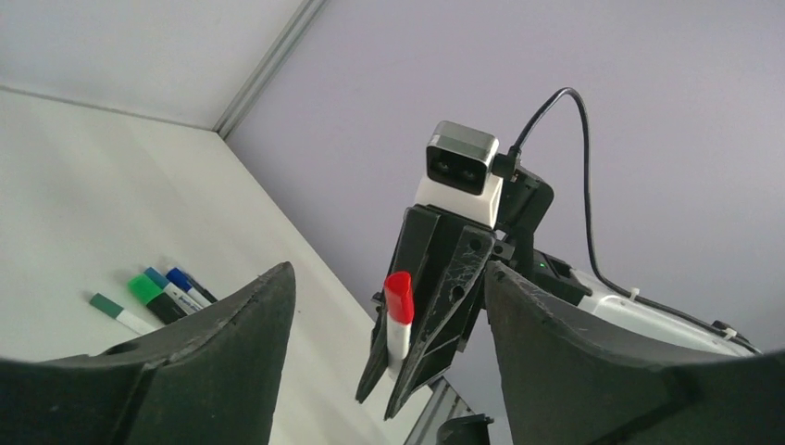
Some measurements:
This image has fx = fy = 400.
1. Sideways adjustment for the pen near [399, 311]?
Right: 4 millimetres.
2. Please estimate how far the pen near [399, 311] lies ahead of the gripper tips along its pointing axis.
8 millimetres.
